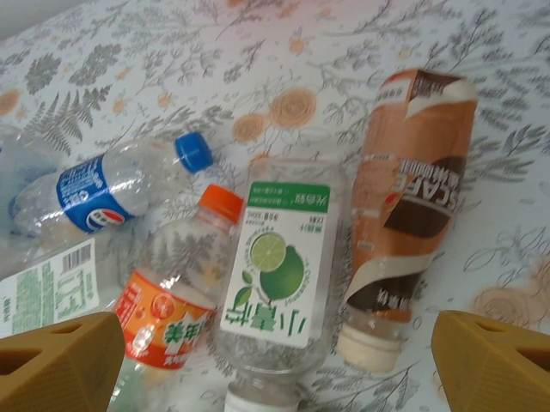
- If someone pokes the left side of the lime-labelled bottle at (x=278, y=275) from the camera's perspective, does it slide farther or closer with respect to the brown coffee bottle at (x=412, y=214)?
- Closer
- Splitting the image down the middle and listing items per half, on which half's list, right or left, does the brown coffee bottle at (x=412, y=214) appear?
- Right
